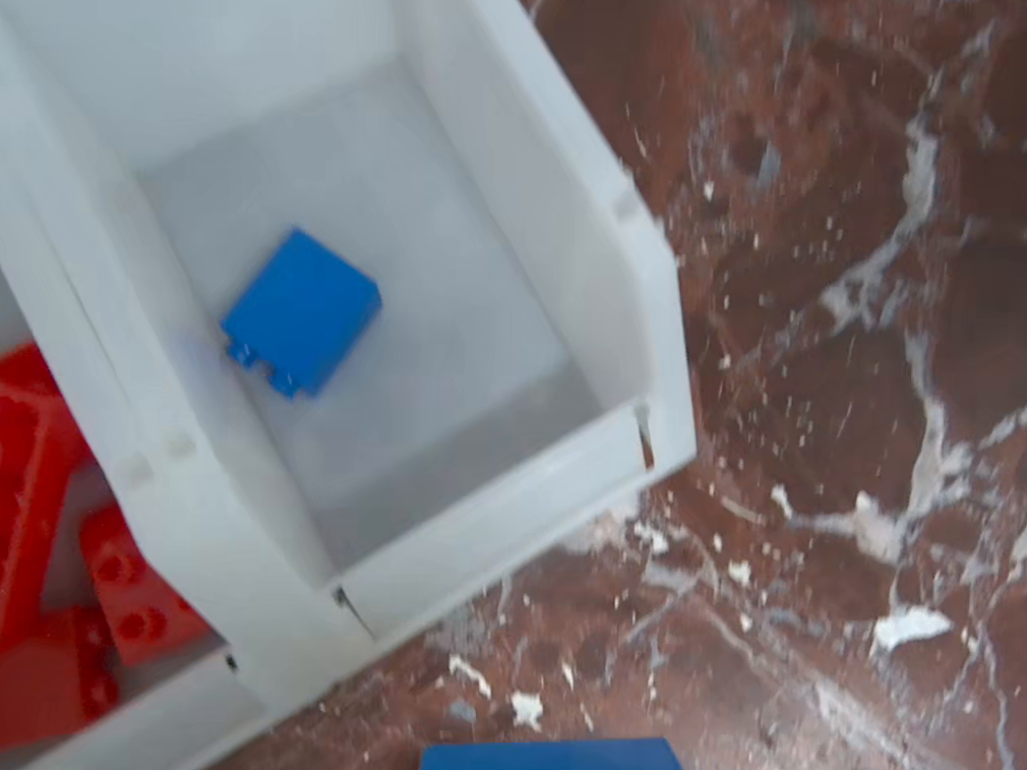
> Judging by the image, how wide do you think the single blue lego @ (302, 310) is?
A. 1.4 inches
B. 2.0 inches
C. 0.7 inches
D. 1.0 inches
A
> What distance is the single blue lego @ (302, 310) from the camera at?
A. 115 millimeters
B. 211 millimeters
B
